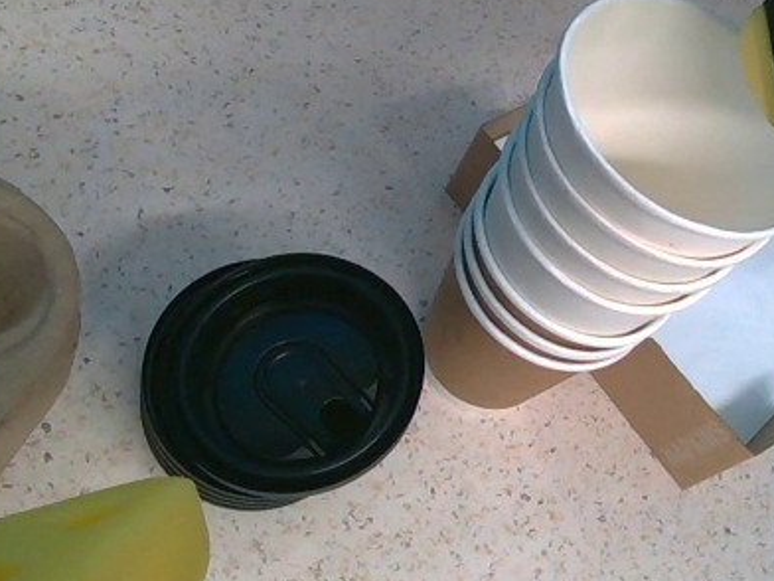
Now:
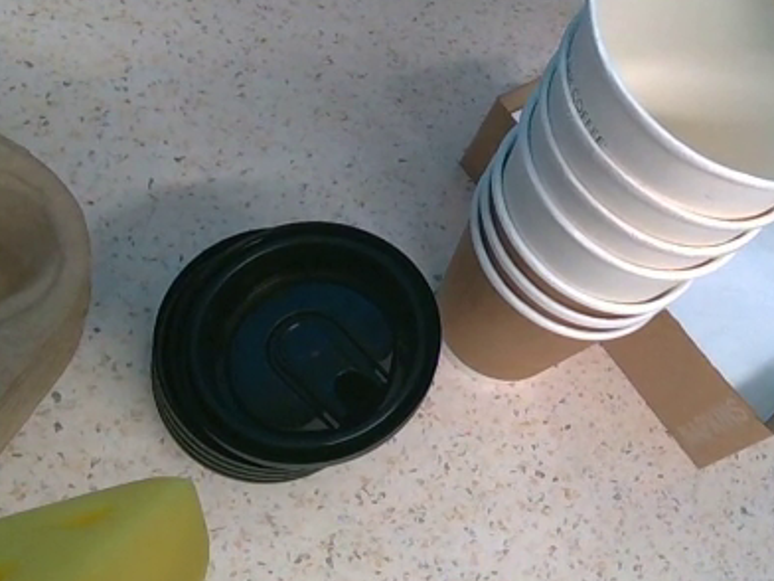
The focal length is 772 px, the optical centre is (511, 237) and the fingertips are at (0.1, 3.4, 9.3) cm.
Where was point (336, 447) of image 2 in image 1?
[323, 475]
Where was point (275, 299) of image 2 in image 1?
[262, 329]
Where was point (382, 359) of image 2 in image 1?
[368, 387]
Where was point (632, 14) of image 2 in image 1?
[601, 72]
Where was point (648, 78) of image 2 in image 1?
[618, 129]
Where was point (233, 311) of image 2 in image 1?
[221, 341]
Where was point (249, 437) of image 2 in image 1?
[237, 467]
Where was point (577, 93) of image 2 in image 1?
[552, 140]
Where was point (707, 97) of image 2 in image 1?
[673, 148]
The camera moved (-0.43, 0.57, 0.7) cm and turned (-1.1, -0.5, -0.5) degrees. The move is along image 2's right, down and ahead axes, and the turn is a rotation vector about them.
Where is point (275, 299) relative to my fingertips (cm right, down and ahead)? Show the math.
Match in image 1: (262, 329)
Lens distortion: small
Corrected for the turn = (262, 329) rotated by (1.1, 0.5, 0.5) degrees = (269, 312)
Parallax in y = 312 - 299 = 13 px
Pixels from centre = 312 - 237 = 75 px
Depth = (focal length * move down - pixels from centre * move ahead) / parallax = (772 * 0.57 - 75 * 0.7) / 13 = (440.04 - 52.5) / 13 = 387.54 / 13 = 29.8 cm
Right of the camera = (x - centre x) * depth / focal length = (275 - 511) * 29.8 / 772 = -9.1 cm
Down from the camera = (y - centre y) * depth / focal length = (299 - 237) * 29.8 / 772 = 2.4 cm
From the fingertips = (right, down, depth) - fingertips = (-9.1, 2.4, 29.8) - (0.1, 3.4, 9.3) = (-9.2, -1.0, 20.5) cm
Would the fingertips close on that exact spot? no
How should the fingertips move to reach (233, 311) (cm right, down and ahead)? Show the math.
Match in image 1: (221, 341)
Lens distortion: small, but the point shifts too little to triangulate reliably
Depth by eye: about 27.8 cm
Right of the camera = (x - centre x) * depth / focal length = (233 - 511) * 27.8 / 772 = -10.0 cm
Down from the camera = (y - centre y) * depth / focal length = (311 - 237) * 27.8 / 772 = 2.7 cm
From the fingertips = (right, down, depth) - fingertips = (-10.0, 2.7, 27.8) - (0.1, 3.4, 9.3) = (-10.1, -0.7, 18.5) cm
Would the fingertips close on that exact spot? no
